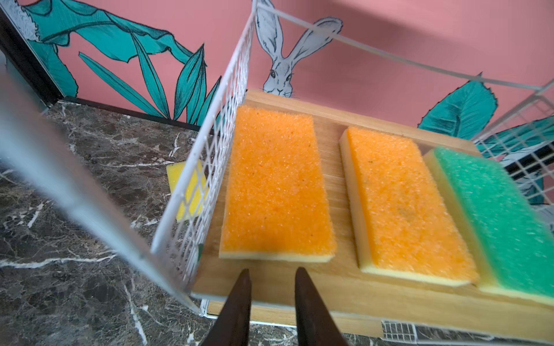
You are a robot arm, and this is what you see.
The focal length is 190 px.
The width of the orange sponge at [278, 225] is 2.6 in.
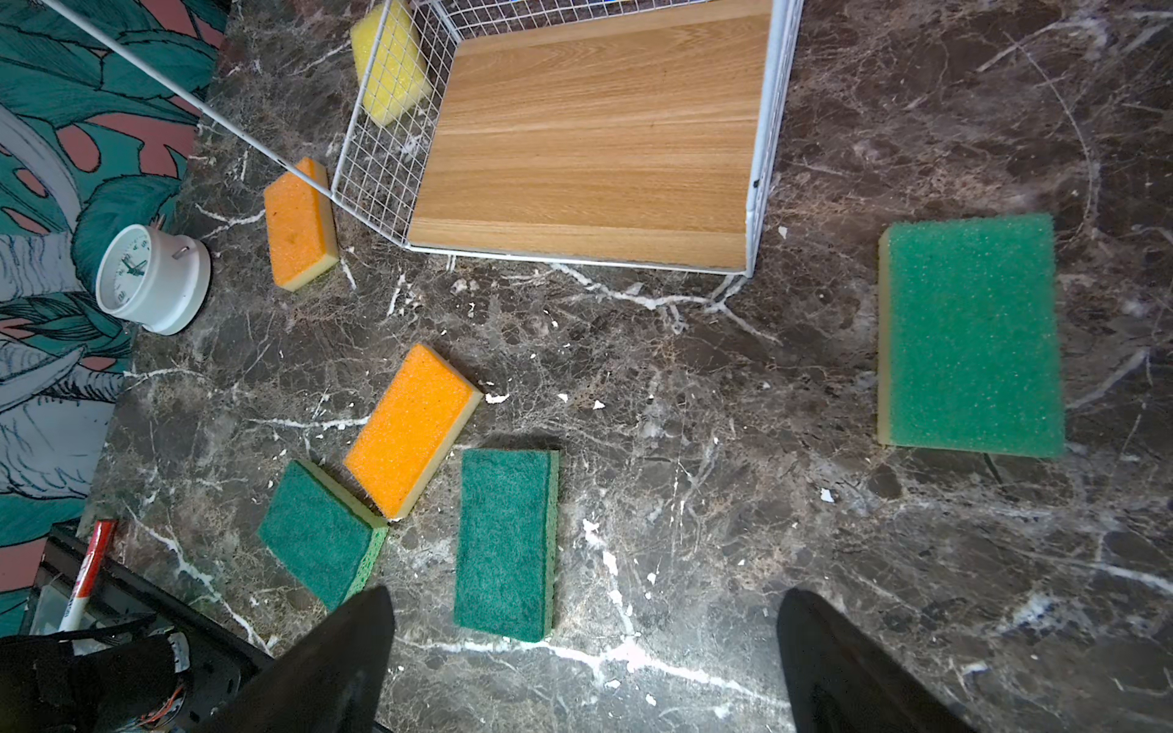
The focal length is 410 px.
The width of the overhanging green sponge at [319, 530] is 3.1 in.
